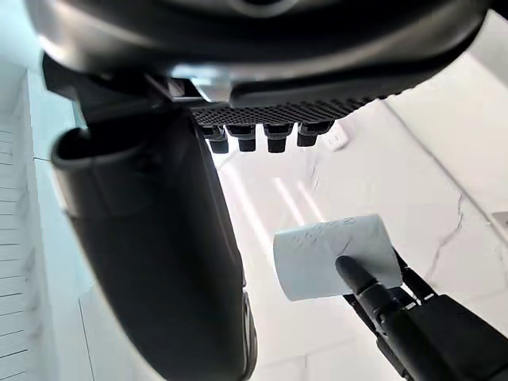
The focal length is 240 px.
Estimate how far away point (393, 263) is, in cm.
21.8
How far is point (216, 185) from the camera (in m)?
0.068
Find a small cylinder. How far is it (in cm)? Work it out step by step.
Position in the image: (333, 255)
Edge pixels: (275, 267), (393, 249)
Apparent size = √((393 - 275)² + (267 - 249)²) = 119 px
True size ≈ 11.1 cm
Distance = focal length · true size / apparent size = 240 · 11.1 / 119 = 22.4 cm
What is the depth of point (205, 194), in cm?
6.0
